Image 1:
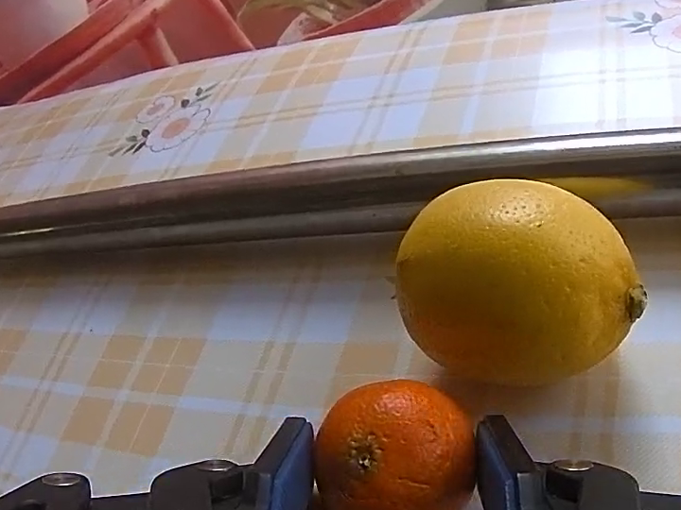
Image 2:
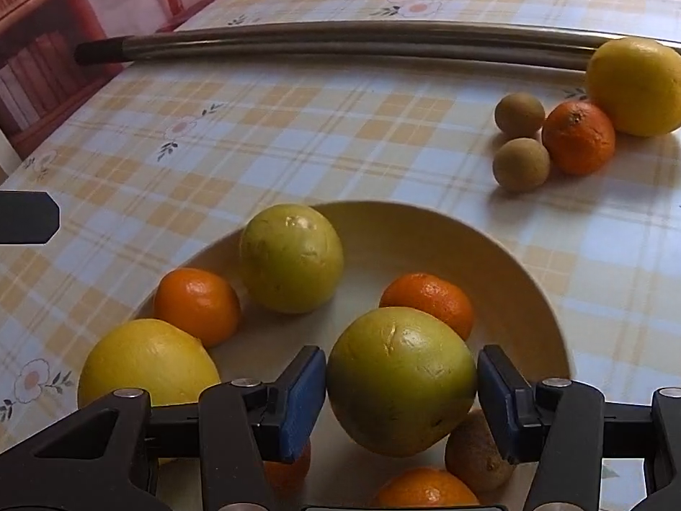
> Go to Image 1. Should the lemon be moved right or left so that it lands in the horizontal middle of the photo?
Left.
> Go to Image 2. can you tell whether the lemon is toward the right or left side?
Left.
